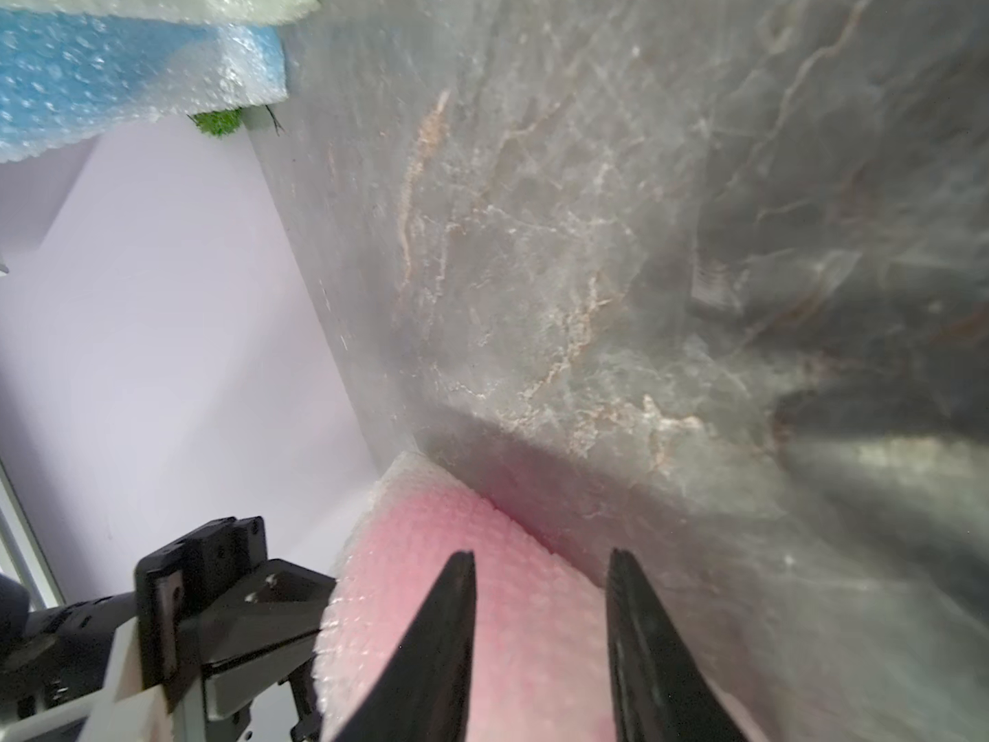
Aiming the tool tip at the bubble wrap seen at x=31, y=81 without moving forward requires 26.7 centimeters to the left and 8.3 centimeters up.
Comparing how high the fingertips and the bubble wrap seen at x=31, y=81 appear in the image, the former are lower.
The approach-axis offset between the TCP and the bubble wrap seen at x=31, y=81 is 20.3 centimeters.
